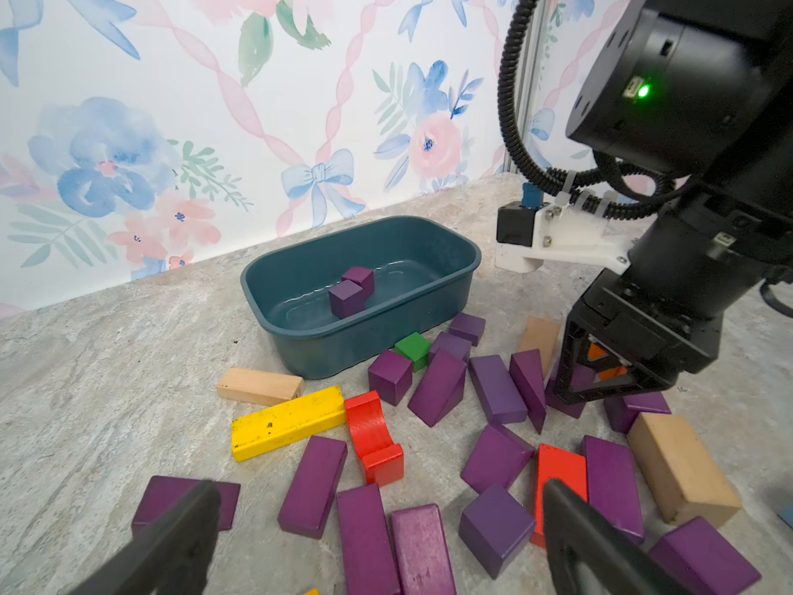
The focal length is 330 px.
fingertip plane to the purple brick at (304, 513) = 71 mm
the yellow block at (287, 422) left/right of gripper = left
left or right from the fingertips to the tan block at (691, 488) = right
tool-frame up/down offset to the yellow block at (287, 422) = down: 111 mm
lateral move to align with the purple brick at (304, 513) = left: 49 mm
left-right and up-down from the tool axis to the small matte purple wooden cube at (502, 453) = right: 82 mm / down: 101 mm
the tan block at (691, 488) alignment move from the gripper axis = right: 183 mm / down: 93 mm
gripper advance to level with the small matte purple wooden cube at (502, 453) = 97 mm
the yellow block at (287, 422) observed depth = 264 mm
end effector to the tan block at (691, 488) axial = 66 mm
